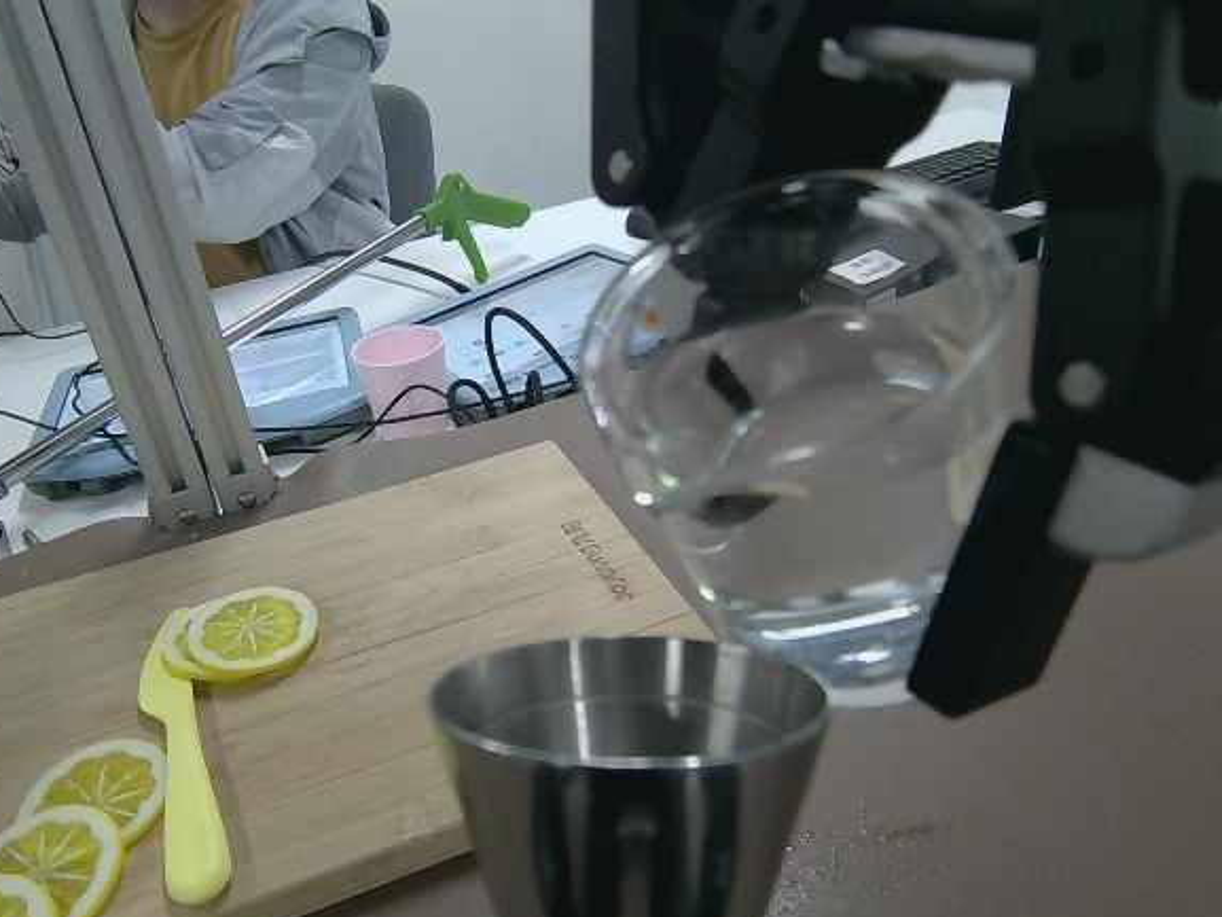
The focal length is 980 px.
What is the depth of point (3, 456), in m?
0.892
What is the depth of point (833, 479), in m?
0.124
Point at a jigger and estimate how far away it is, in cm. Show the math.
Position in the image: (632, 771)
Endpoints: (469, 826), (791, 826)
Size in pixels = 791 - 469 = 322 px
Physical size: about 3.5 cm
Distance = focal length * physical size / size in pixels = 980 * 3.5 / 322 = 10.7 cm
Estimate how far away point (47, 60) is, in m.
0.429
